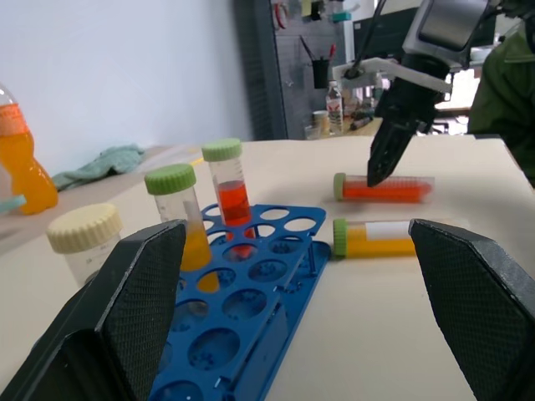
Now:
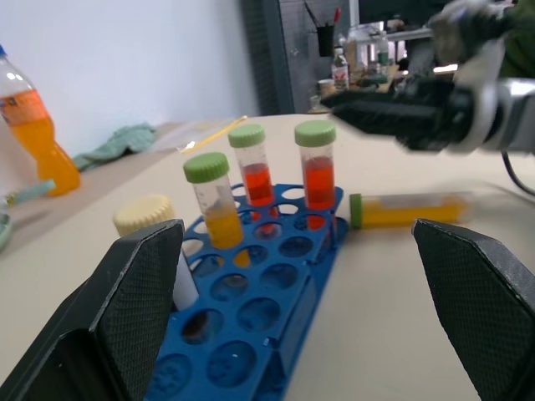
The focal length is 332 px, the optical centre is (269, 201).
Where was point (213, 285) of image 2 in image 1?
hidden
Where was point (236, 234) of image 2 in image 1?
[203, 255]
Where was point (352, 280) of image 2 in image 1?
[331, 311]
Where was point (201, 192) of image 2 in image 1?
[162, 206]
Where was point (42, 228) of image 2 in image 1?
[6, 247]
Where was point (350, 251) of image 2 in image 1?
[332, 280]
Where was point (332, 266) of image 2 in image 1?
[310, 295]
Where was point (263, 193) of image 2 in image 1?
[239, 213]
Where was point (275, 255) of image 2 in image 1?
[243, 279]
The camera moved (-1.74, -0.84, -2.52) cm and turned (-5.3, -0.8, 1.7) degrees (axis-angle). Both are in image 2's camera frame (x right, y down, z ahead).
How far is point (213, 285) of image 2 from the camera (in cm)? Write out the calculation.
In image 1: hidden, so can't triangulate
Depth ~ 23.1 cm
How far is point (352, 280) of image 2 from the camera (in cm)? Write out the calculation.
In image 1: (331, 311)
Lens distortion: small
Without the rotation = (331, 311) rotated by (5.3, 0.8, -1.7) degrees = (337, 276)
Shift in x = 337 - 352 = -15 px
Pixels from centre = 337 - 269 = 68 px
Depth = (focal length * move right - pixels from centre * move ahead) / shift = (332 * (-1.74) - 68 * (-2.52)) / (-15) = (-577.68 - (-171.36)) / (-15) = -406.32 / (-15) = 27.1 cm
